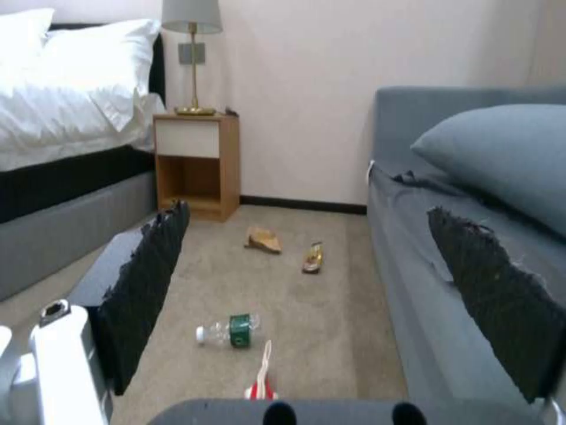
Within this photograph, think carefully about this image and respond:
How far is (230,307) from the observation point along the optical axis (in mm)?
964

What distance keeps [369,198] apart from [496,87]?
2.488 feet

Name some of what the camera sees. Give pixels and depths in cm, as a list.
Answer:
- bottle [228, 330]: 85.1 cm

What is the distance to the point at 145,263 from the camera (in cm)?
8.5

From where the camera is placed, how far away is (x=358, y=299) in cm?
104.2

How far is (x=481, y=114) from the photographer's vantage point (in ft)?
2.762

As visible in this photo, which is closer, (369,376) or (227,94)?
(369,376)

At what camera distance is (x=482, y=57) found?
1.536m

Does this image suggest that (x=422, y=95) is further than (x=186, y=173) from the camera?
No

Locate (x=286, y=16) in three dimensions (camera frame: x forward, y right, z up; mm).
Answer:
(1695, 18, 875)

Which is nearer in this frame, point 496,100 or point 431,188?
point 431,188

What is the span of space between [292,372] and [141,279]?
0.730 metres

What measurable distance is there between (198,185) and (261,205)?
42.8 cm

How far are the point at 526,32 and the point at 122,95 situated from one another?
6.632ft

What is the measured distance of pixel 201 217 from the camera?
1.655 meters

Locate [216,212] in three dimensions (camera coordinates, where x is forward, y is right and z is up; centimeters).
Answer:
(164.1, -38.1, 0.5)

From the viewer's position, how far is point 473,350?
0.364m

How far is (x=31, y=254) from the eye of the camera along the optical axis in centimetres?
100.5
